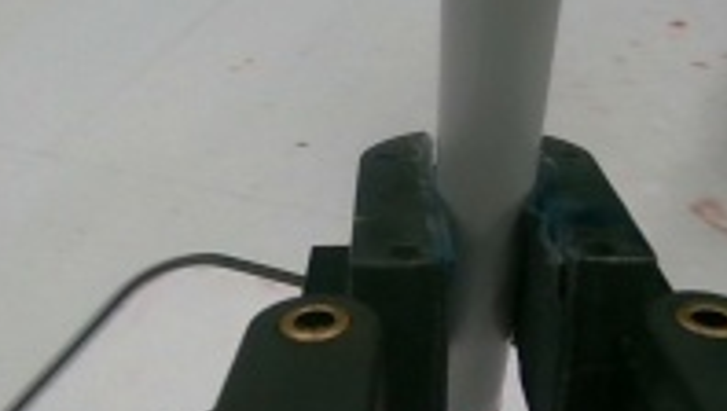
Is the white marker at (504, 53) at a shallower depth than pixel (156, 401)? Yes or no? Yes.
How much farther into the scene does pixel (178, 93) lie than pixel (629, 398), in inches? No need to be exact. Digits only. 8
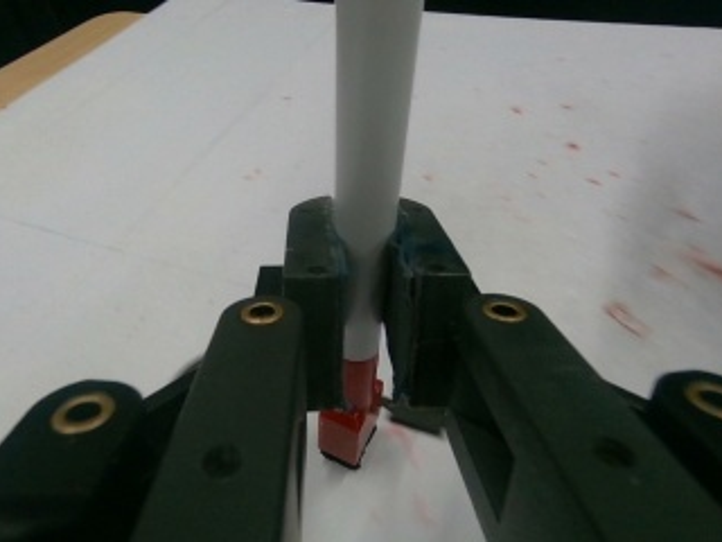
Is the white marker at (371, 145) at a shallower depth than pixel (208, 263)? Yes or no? Yes.
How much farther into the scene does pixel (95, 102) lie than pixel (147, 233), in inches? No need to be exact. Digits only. 3
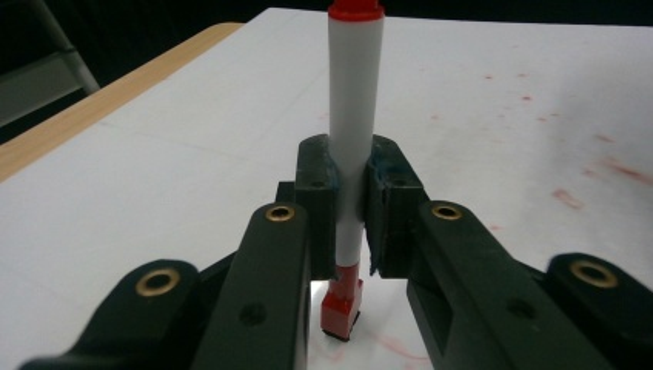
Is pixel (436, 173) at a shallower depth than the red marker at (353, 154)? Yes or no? No.
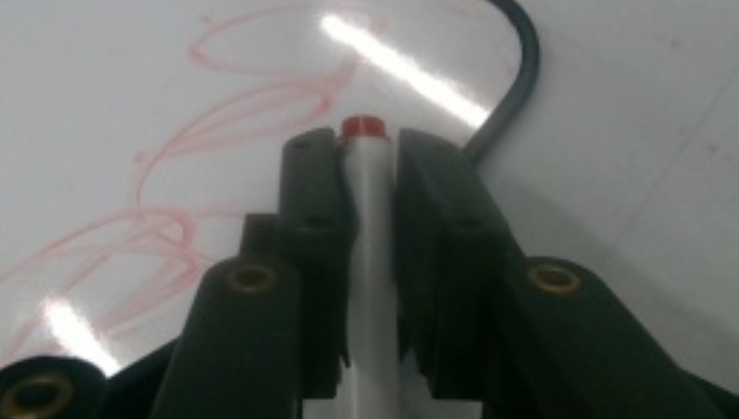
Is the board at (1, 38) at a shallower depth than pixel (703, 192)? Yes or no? No.
